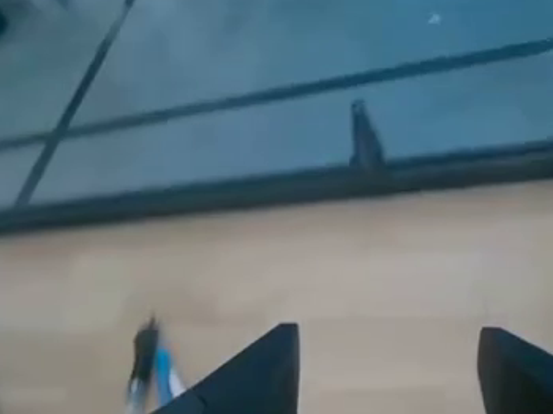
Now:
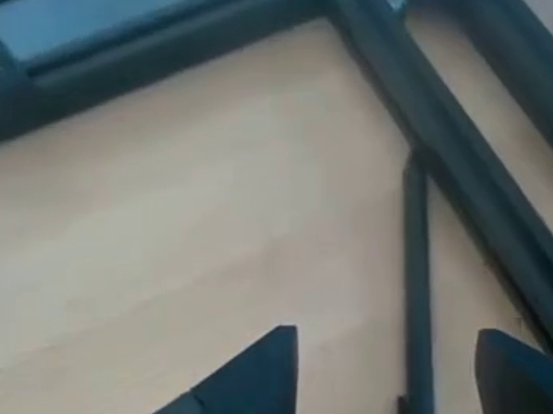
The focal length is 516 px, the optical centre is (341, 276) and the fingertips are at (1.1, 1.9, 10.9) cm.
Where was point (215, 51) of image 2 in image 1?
[502, 181]
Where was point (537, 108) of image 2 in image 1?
out of view
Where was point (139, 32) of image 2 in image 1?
[459, 158]
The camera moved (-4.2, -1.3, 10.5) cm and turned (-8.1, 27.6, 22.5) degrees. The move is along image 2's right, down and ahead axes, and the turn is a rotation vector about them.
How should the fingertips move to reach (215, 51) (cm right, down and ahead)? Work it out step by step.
Same point in image 1: (502, 181)
Lens distortion: small
Corrected for the turn = (502, 181) rotated by (8.1, -27.6, -22.5) degrees = (190, 98)
Parallax in y = 98 − 51 = 47 px
Pixels from centre = 98 − 276 = -178 px
Depth = (focal length × move down − pixels from centre × move ahead) ÷ parallax = (516 × (-1.3) − (-178) × 10.5) ÷ 47 = (-670.8 − (-1869)) ÷ 47 = 1198.2 ÷ 47 = 25.5 cm
Right of the camera = (x − centre x) × depth ÷ focal length = (215 − 341) × 25.5 ÷ 516 = -6.2 cm
Down from the camera = (y − centre y) × depth ÷ focal length = (51 − 276) × 25.5 ÷ 516 = -11.1 cm
From the fingertips = (right, down, depth) − fingertips = (-6.2, -11.1, 25.5) − (1.1, 1.9, 10.9) = (-7.3, -13.0, 14.6) cm
Between the fingers? no
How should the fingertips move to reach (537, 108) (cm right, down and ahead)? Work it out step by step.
Same point in image 1: out of view, so can't triangulate
Depth by eye ≈ 21.7 cm
Right of the camera = (x − centre x) × depth ÷ focal length = (537 − 341) × 21.7 ÷ 516 = 8.2 cm
Down from the camera = (y − centre y) × depth ÷ focal length = (108 − 276) × 21.7 ÷ 516 = -7.1 cm
From the fingertips = (right, down, depth) − fingertips = (8.2, -7.1, 21.7) − (1.1, 1.9, 10.9) = (7.1, -9.0, 10.8) cm
Between the fingers? no
